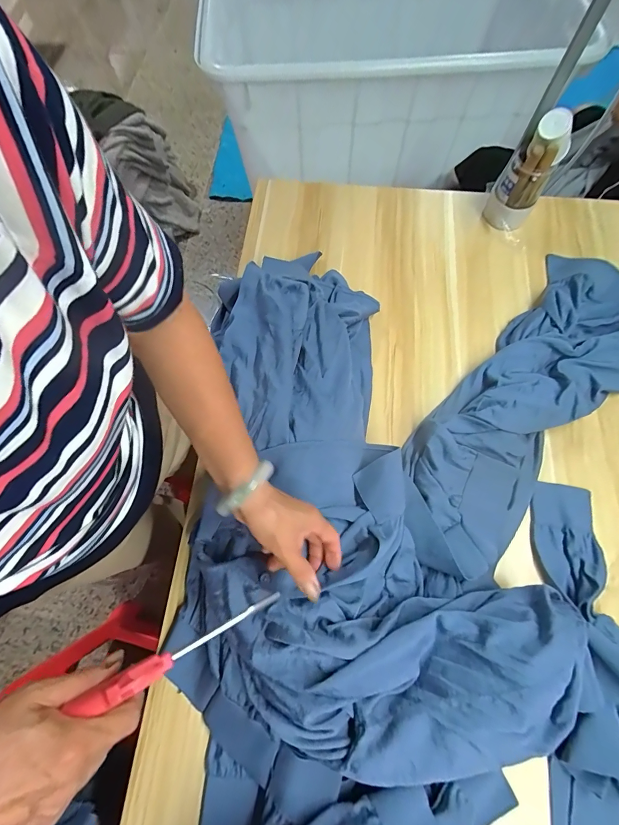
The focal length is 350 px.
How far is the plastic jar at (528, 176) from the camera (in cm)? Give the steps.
Edge pixels: (568, 109), (493, 228)
Physical size across the view ≈ 26.8 cm
Size in pixels = √((568 - 493)² + (228 - 109)²) = 141 px
Depth = focal length × physical size / size in pixels = 350 × 26.8 / 141 = 66.5 cm
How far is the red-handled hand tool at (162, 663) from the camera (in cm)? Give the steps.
Edge pixels: (70, 716), (279, 597)
Physical size across the view ≈ 19.1 cm
Size in pixels = √((279 - 70)² + (716 - 597)²) = 241 px
Depth = focal length × physical size / size in pixels = 350 × 19.1 / 241 = 27.7 cm
